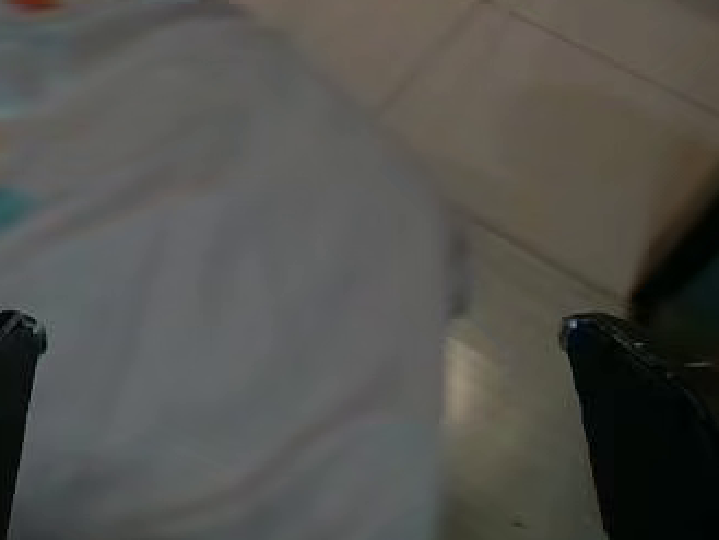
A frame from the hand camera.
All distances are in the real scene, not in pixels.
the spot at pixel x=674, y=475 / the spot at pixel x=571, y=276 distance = 1.145 m.
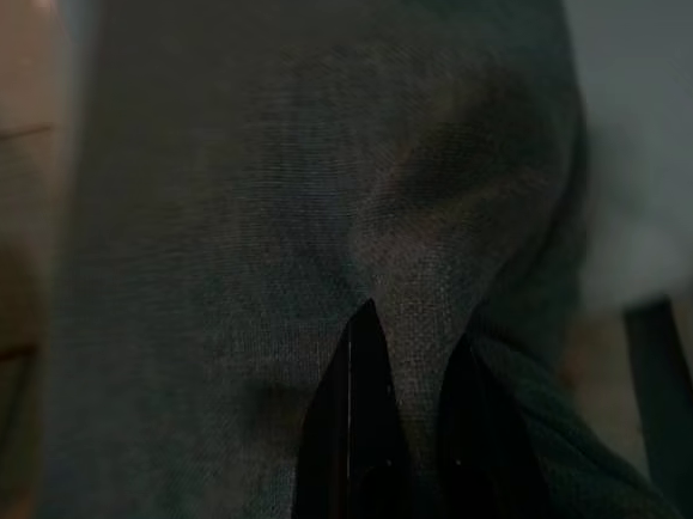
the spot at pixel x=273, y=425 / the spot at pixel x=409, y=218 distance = 0.061 m.
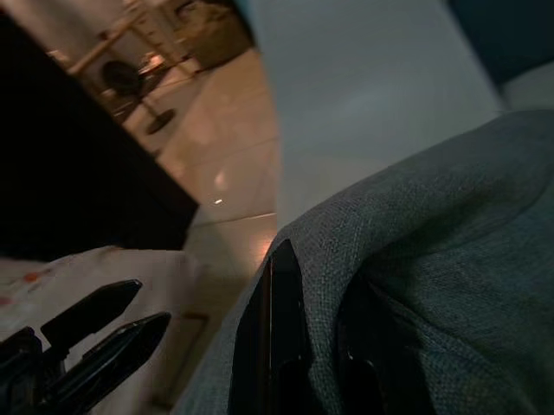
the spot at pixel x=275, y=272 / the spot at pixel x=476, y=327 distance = 0.059 m.
